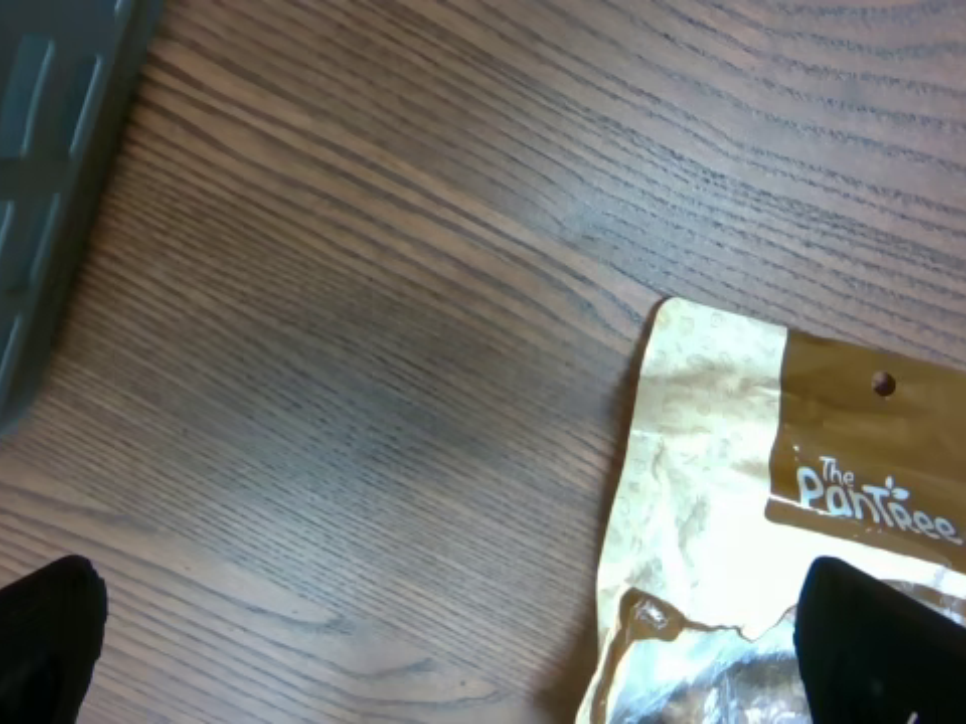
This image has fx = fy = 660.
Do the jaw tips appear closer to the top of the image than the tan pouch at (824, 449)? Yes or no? no
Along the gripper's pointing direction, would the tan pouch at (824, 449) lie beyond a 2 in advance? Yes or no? yes
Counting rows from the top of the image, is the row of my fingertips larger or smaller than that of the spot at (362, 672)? smaller
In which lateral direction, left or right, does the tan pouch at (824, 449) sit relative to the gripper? right
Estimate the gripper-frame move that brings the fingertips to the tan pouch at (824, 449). right 4.8 in, then down 1.7 in, then forward 4.0 in
